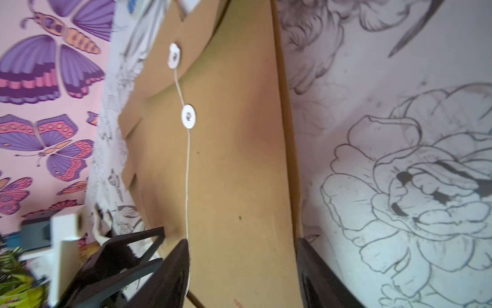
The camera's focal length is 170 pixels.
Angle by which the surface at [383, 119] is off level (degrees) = 0
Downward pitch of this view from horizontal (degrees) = 53
